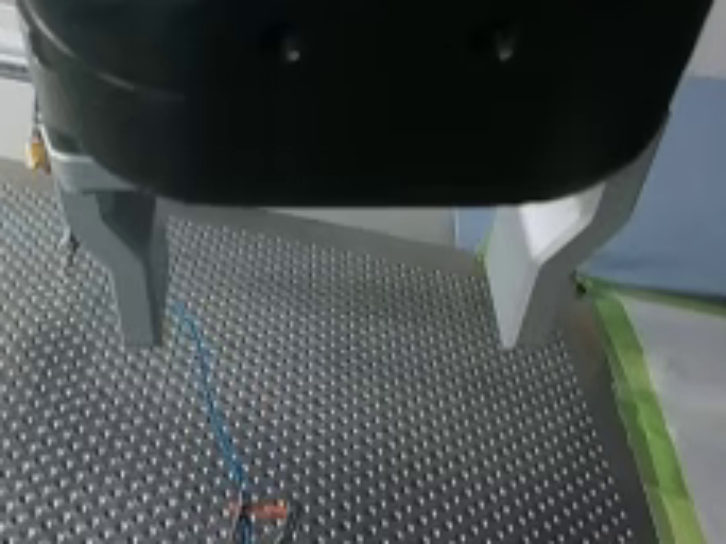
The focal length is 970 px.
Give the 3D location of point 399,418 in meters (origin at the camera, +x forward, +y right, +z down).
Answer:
(0.843, 0.031, 0.127)

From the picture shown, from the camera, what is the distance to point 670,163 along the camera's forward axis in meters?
1.369

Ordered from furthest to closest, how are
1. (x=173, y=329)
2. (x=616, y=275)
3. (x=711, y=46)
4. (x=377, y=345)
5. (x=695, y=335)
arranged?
(x=711, y=46) → (x=616, y=275) → (x=695, y=335) → (x=377, y=345) → (x=173, y=329)

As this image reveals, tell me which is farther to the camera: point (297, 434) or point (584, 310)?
point (584, 310)

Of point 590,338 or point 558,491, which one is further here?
point 590,338

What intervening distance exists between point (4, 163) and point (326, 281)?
39.1 cm

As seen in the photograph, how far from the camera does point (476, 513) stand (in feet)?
2.510

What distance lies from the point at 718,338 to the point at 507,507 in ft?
1.459

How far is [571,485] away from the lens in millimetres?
826

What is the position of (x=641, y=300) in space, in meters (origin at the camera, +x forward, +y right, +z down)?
(1.153, 0.317, 0.033)

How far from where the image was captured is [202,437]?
760 mm

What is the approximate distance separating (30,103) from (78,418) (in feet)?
3.063

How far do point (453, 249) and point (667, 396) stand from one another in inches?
11.26

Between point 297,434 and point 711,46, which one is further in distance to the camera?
point 711,46

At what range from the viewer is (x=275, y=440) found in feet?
2.551

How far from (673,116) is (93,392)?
1.006m

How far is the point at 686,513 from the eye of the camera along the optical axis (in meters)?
0.834

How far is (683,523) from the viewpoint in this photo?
822 millimetres

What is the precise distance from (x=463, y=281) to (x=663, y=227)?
1.084ft

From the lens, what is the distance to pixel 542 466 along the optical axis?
0.838 meters

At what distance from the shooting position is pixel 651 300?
115.8cm

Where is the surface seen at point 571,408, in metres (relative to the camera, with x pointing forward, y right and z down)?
(0.920, 0.191, 0.127)

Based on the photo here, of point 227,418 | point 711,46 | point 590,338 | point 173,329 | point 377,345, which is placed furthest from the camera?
point 711,46
